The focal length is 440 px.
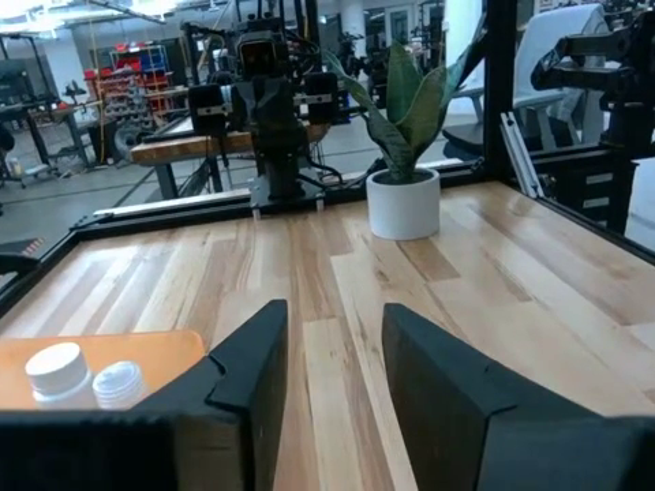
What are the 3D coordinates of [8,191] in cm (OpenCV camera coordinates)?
(-342.5, -58.1, 451.3)

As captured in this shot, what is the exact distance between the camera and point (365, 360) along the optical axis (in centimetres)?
38.4

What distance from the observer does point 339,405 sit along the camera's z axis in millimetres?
339

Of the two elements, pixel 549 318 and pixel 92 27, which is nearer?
pixel 549 318

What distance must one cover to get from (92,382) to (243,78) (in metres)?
0.415

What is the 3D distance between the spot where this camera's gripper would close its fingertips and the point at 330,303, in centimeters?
37.1

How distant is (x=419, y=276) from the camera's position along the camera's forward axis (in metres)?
0.510

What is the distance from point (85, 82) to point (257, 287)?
492.2 cm

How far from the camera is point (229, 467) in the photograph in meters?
0.056

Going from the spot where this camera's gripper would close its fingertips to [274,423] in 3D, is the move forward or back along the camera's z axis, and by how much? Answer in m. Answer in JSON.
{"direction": "back", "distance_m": 0.022}

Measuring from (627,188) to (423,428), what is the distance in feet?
2.951

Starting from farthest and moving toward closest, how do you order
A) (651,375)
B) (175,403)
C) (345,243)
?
(345,243) > (651,375) > (175,403)

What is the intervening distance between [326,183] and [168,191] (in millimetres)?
1180

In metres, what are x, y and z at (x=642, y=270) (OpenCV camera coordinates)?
(0.314, 0.025, 0.458)

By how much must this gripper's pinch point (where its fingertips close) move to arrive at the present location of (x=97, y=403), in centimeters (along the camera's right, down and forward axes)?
(-17.5, 9.8, 20.7)

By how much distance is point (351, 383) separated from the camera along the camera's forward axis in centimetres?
36.0

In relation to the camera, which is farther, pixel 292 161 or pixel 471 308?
pixel 292 161

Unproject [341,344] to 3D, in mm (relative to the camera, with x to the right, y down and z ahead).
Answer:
(13, 92, 411)

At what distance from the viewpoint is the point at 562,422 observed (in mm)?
46

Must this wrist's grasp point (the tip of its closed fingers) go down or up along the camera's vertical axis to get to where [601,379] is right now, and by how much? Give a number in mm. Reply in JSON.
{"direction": "down", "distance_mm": 78}

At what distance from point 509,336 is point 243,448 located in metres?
0.370

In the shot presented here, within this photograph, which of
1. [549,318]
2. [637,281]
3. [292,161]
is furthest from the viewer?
[292,161]

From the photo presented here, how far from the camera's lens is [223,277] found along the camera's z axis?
57.5cm

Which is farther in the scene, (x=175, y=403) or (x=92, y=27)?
(x=92, y=27)

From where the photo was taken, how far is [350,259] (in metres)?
0.573

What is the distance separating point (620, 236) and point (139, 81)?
15.420 feet

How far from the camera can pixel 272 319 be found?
0.094 metres
